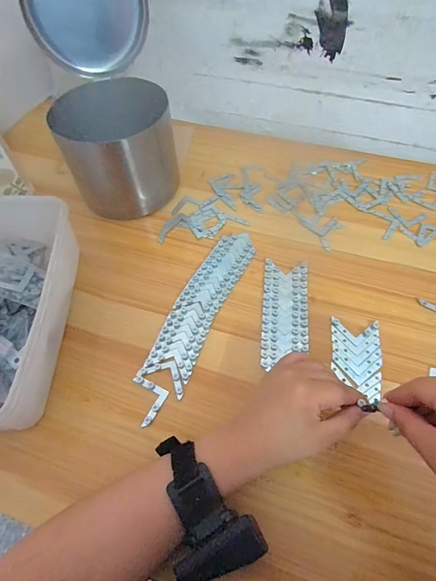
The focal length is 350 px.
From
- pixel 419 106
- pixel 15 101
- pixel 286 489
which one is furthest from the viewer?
pixel 15 101

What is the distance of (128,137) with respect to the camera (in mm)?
417

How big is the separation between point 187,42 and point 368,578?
0.670 meters

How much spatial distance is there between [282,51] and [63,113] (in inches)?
12.25

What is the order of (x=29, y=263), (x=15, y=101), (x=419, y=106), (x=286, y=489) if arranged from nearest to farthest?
(x=286, y=489)
(x=29, y=263)
(x=419, y=106)
(x=15, y=101)

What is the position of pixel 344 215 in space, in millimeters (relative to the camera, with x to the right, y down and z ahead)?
(178, -104, 486)

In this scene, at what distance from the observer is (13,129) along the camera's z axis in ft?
2.003

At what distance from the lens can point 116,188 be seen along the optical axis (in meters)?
0.471

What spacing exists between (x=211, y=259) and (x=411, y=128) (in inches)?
14.18

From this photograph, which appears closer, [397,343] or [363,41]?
[397,343]

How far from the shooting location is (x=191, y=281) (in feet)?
1.442

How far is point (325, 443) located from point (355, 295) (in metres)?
0.198

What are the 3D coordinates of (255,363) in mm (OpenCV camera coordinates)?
(41, 81, 383)

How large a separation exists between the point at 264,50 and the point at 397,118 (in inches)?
8.58

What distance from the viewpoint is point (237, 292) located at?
1.411 feet

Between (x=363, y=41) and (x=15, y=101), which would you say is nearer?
(x=363, y=41)

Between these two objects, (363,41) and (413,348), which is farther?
(363,41)

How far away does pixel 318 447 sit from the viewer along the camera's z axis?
28.8 cm

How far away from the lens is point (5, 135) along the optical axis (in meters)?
0.601

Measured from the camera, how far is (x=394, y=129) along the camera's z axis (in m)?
0.525

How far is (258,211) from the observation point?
1.627 feet

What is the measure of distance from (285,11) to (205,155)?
0.214 meters

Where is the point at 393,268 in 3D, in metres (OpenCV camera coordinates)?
(0.224, -0.028, 0.442)
